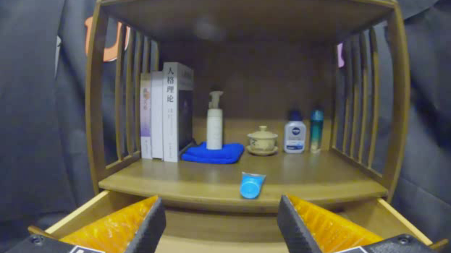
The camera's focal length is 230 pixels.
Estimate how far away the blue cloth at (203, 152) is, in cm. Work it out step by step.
Actual size ≈ 15.2 cm
Edges: (182, 152), (242, 153)
Size in the image = √((242 - 182)² + (153 - 152)²) = 60 px
Distance = focal length × actual size / size in the image = 230 × 15.2 / 60 = 58.3 cm
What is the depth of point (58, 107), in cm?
95.2
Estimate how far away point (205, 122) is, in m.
0.699
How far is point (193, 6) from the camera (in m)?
0.394
